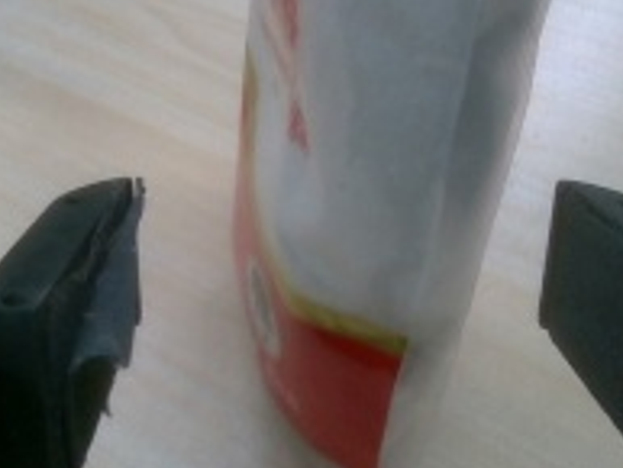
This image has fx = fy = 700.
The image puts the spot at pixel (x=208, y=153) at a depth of 0.24 meters.
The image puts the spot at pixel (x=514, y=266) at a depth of 0.21 meters.
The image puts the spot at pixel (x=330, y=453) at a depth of 0.15 meters.
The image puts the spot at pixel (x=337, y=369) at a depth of 0.13 meters.
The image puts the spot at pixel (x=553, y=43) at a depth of 0.30 meters.
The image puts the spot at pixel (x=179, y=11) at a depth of 0.31 meters.
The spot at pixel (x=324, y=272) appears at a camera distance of 0.11 meters.
